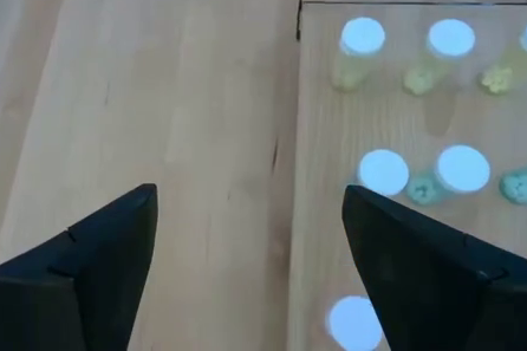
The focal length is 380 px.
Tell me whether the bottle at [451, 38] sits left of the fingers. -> Nope.
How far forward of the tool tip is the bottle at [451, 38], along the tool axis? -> It's 148 mm.
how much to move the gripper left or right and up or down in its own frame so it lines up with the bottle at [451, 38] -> Move 137 mm to the right and 35 mm up.
